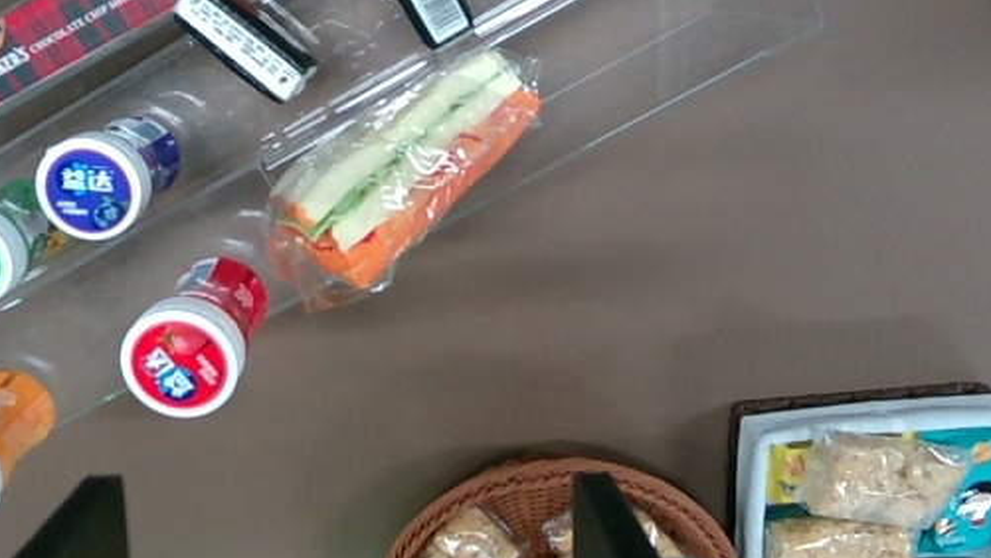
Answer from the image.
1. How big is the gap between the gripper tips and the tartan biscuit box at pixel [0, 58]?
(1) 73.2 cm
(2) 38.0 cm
(2) 38.0 cm
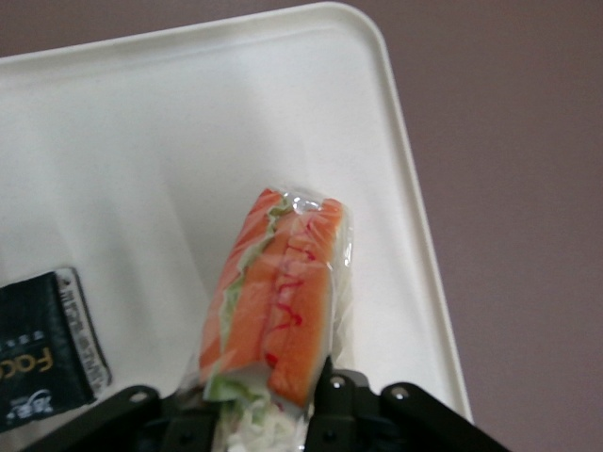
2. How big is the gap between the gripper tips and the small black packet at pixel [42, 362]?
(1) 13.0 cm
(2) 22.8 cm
(1) 13.0 cm
